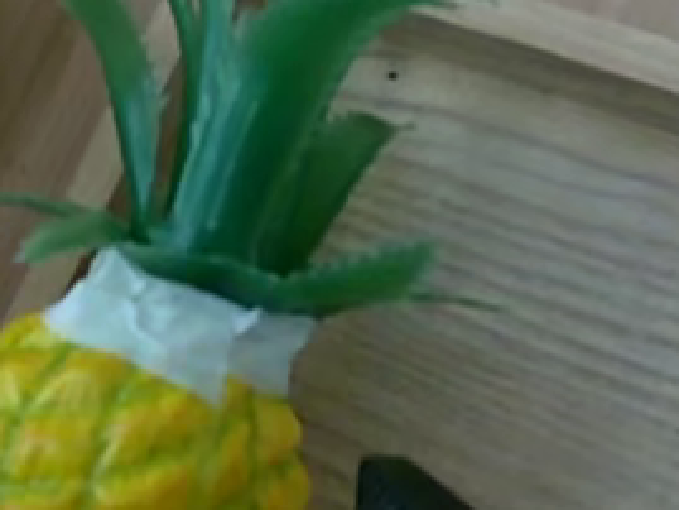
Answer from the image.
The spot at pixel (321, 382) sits 7 inches from the camera.
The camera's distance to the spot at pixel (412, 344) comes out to 7 inches.
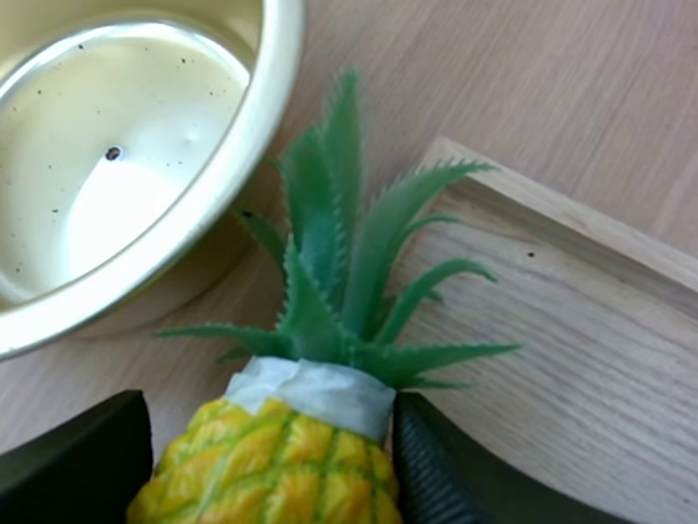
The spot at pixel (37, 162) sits 7 inches from the camera.
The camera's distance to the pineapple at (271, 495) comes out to 3 inches.
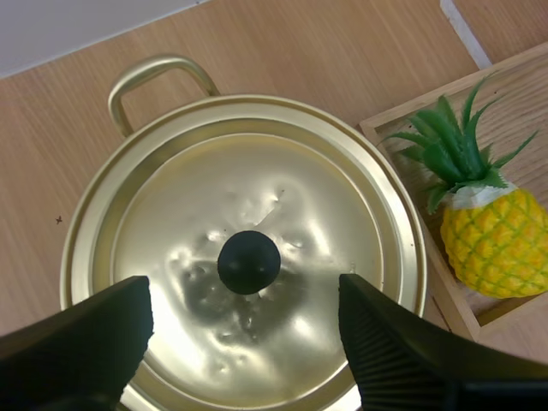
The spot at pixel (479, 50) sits 11 inches from the camera.
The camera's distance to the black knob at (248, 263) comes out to 6 inches.
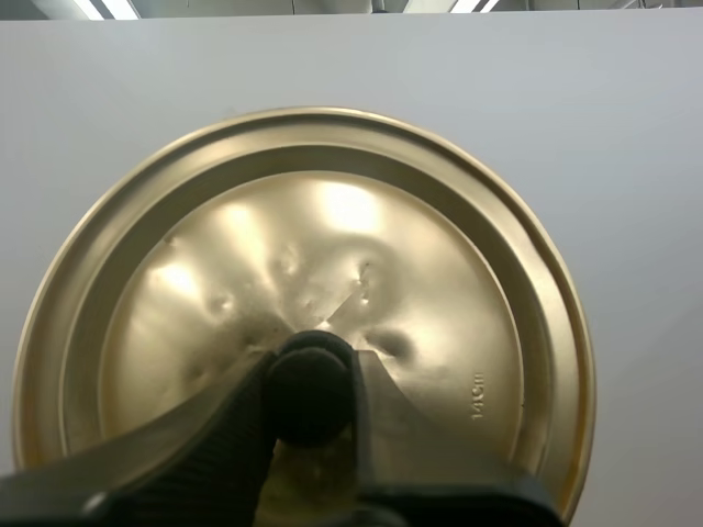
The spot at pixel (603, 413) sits 19 inches from the camera.
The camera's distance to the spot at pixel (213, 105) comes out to 15 inches.
